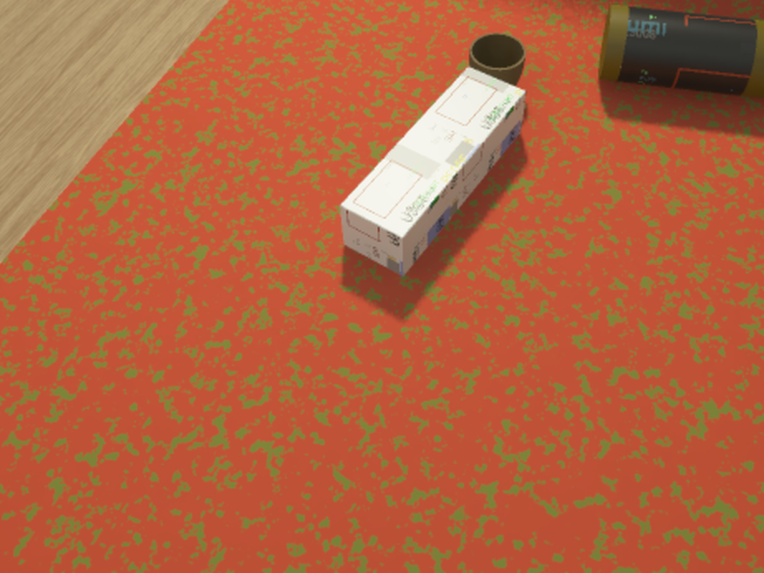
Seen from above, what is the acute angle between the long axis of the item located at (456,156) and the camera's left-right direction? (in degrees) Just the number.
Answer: 55
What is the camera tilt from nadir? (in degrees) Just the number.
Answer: 35
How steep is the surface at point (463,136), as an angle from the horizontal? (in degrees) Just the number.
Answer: 0
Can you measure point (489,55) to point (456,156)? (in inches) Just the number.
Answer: 6.1
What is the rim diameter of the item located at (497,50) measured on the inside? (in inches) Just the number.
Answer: 1.7
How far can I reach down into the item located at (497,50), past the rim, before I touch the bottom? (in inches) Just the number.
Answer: 1.4
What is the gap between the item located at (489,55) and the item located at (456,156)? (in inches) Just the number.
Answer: 0.4
